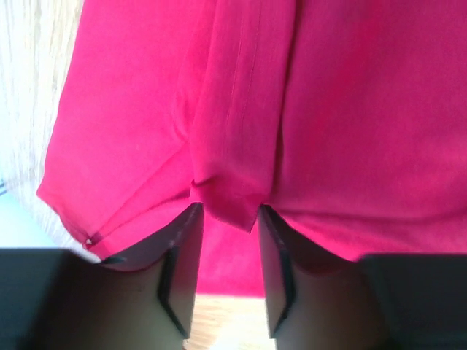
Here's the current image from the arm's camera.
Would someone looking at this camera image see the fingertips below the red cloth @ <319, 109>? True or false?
True

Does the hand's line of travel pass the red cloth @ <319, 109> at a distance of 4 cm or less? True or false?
False

